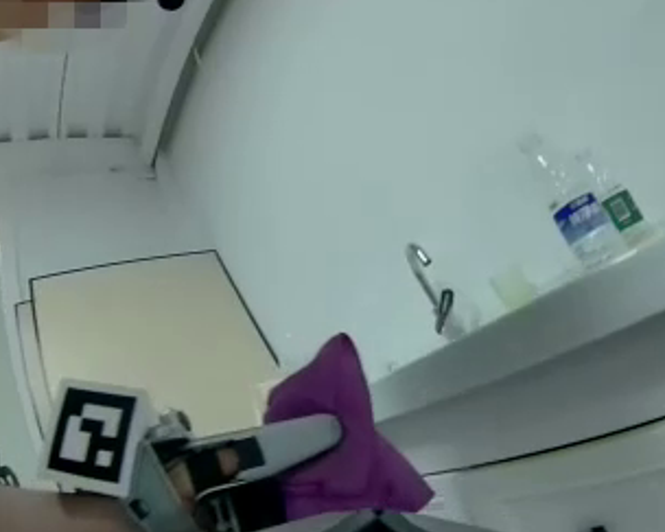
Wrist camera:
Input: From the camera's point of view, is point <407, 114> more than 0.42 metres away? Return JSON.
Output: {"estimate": true}
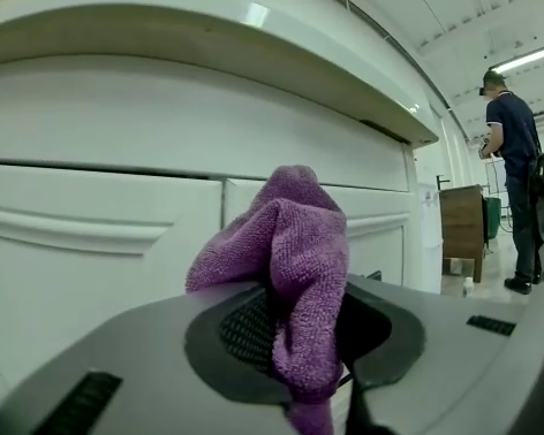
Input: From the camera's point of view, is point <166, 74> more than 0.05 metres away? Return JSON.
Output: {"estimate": true}
